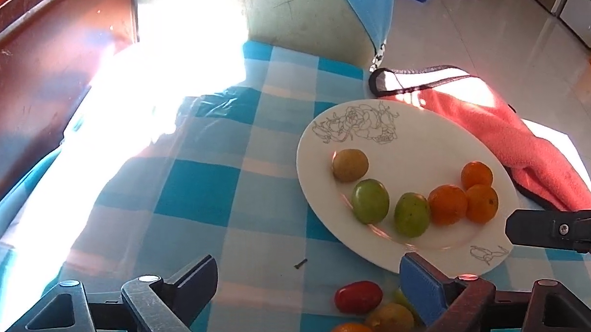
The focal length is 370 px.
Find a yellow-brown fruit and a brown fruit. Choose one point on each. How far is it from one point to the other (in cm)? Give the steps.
Yellow-brown fruit: at (390, 322), depth ≈ 20.4 cm
Brown fruit: at (349, 166), depth ≈ 28.6 cm
Offset in the image plane ≈ 9.7 cm
Depth offset = 28.6 − 20.4 = 8.2 cm
Distance = √(offset in the image plane² + depth offset²) = √(9.7² + 8.2²) = 12.7 cm
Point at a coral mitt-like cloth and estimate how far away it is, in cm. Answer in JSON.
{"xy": [505, 132], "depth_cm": 34.9}
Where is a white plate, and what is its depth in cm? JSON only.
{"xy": [412, 138], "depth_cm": 35.5}
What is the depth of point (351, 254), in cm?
25.9
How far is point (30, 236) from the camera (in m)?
0.22
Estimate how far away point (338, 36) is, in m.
0.42
